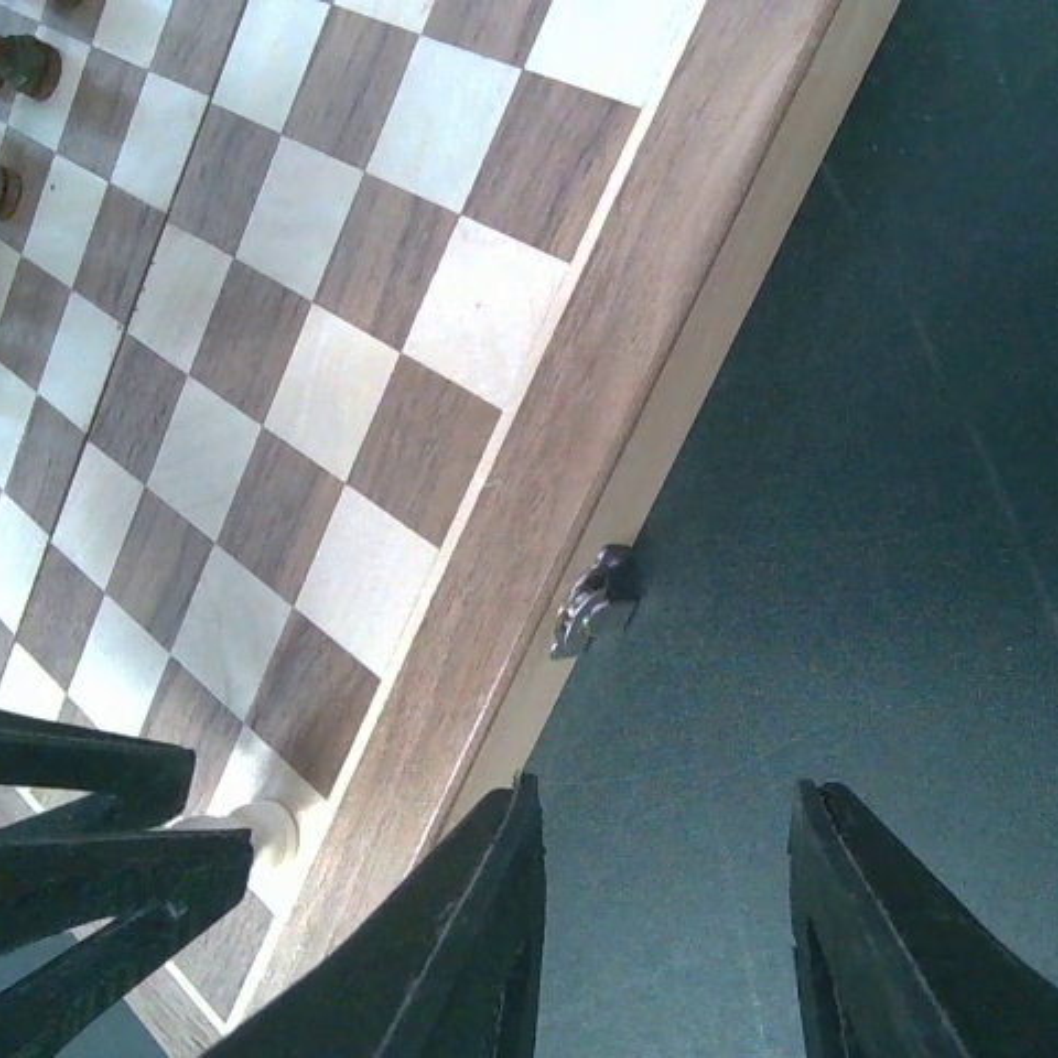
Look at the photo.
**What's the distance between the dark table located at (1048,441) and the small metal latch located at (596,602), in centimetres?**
8.7 cm

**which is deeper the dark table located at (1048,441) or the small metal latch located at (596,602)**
the small metal latch

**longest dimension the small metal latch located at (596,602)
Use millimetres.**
25 mm

